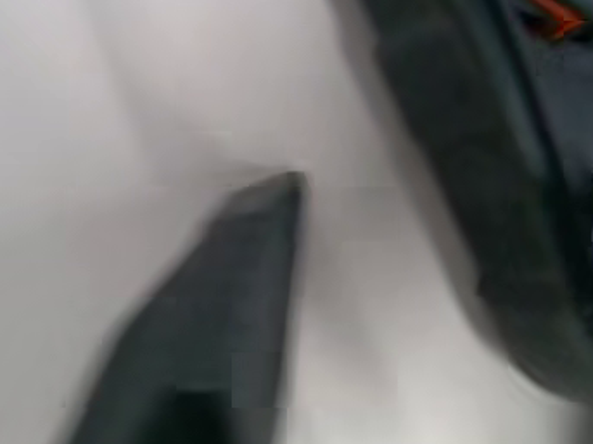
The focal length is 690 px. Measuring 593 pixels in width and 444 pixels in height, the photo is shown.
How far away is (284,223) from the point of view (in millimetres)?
96

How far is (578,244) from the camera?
0.338 ft

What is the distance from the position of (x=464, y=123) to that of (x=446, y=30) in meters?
0.016

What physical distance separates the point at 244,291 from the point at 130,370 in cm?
1.4

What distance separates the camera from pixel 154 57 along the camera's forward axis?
0.321ft

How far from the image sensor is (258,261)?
83 millimetres

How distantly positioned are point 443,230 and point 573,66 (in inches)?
1.41

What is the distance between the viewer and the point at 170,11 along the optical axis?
9.9cm

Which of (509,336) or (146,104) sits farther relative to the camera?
(509,336)

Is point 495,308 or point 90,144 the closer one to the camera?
point 90,144

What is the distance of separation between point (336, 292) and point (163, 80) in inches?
1.61

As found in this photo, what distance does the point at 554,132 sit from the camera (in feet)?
0.327

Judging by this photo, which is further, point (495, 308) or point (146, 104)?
point (495, 308)

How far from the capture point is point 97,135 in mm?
94

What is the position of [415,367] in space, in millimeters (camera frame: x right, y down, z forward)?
(20, 24, 115)

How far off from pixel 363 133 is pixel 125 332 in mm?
54

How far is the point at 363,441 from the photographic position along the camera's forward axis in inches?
4.25

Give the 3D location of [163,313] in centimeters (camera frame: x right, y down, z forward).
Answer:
(-1.4, 1.0, 7.7)

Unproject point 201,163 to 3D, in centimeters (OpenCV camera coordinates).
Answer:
(-1.3, -0.8, 9.9)

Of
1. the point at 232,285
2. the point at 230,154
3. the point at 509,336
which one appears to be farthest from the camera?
the point at 509,336

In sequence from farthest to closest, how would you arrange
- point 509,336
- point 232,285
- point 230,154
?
point 509,336, point 230,154, point 232,285

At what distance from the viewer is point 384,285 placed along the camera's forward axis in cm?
11.3

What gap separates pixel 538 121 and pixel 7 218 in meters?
0.073
